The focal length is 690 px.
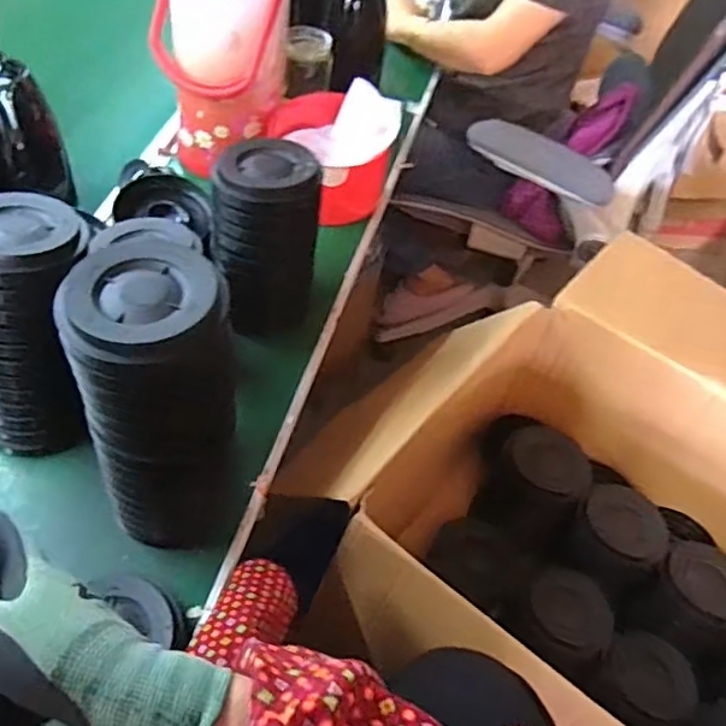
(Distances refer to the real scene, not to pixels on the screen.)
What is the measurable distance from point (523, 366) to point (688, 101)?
0.492 meters

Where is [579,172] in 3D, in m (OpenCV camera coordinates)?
(0.363, -0.326, 1.254)

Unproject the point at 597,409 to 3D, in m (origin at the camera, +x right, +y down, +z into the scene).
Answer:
(0.348, 0.074, 1.096)

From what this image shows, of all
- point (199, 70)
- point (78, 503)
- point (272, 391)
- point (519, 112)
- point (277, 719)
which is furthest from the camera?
point (519, 112)

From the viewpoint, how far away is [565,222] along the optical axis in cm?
136.0

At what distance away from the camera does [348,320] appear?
4.975 feet

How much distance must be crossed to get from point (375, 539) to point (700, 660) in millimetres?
594

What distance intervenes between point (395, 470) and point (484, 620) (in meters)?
0.407

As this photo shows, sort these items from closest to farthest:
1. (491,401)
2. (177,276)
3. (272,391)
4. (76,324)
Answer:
(76,324), (177,276), (272,391), (491,401)

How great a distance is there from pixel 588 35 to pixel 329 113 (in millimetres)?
544

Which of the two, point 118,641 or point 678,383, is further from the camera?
point 678,383

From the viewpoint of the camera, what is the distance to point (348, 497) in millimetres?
772

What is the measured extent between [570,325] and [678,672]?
0.473m

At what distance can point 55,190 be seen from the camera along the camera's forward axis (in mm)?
909

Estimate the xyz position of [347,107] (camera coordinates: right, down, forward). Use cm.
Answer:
(-3.0, -36.5, 100.8)

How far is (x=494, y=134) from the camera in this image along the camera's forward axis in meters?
1.245

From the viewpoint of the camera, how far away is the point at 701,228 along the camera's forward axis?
7.093 feet

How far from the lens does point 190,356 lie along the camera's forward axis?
1.809ft

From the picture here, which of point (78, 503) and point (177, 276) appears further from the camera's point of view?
point (78, 503)

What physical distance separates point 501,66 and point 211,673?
1149 millimetres

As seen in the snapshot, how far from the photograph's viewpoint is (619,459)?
1149 millimetres

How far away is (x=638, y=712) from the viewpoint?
0.906 meters

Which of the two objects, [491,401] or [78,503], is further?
[491,401]
